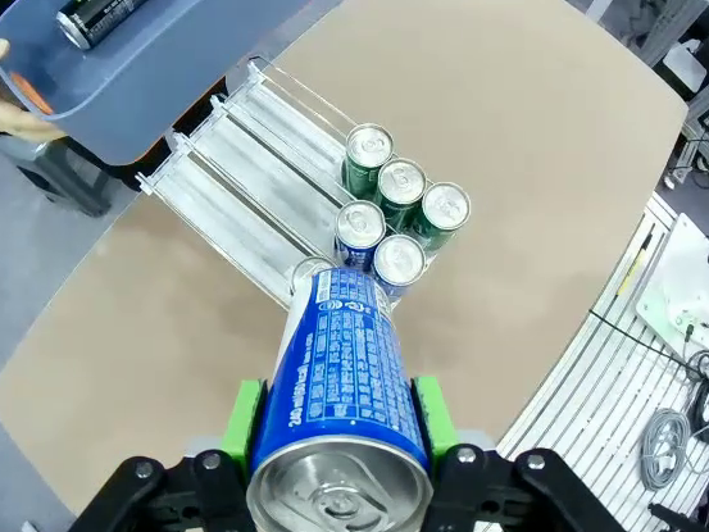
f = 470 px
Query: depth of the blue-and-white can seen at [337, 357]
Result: Roughly 0.133 metres.
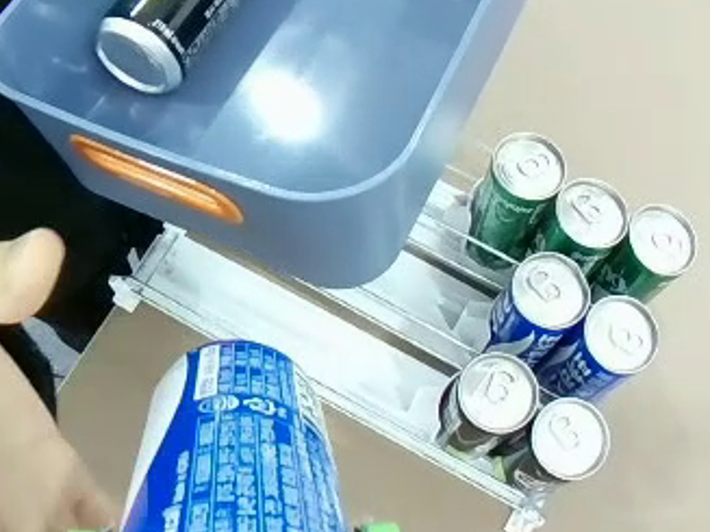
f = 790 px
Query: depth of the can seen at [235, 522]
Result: Roughly 0.118 metres.
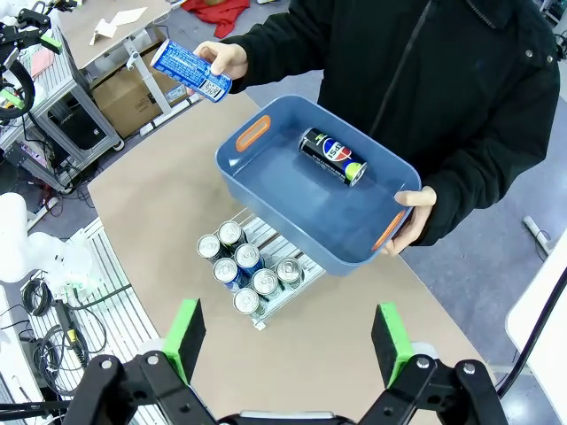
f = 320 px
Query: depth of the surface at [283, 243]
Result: Roughly 0.782 metres.
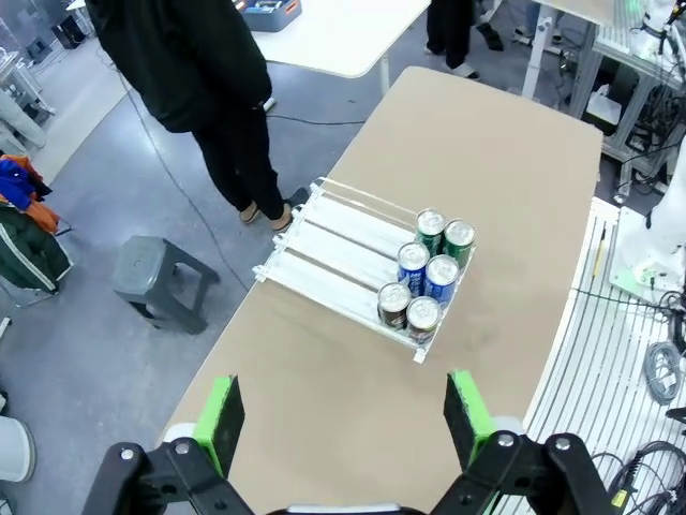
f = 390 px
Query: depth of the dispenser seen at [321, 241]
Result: Roughly 0.808 metres.
